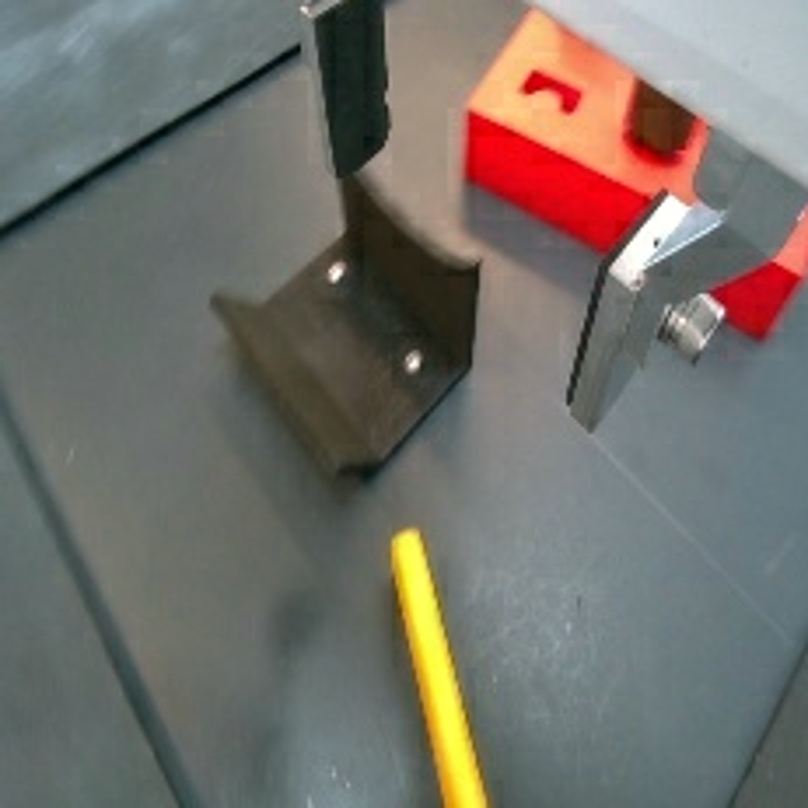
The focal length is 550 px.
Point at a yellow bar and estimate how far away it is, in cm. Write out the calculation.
Position in the image: (438, 690)
Edges: (417, 675), (451, 667)
Size in the image = √((451 − 417)² + (675 − 667)²) = 35 px
Actual size ≈ 1.5 cm
Depth = focal length × actual size / size in the image = 550 × 1.5 / 35 = 23.6 cm
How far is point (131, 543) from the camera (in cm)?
29.5
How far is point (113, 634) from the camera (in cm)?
27.5
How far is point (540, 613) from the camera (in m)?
0.282
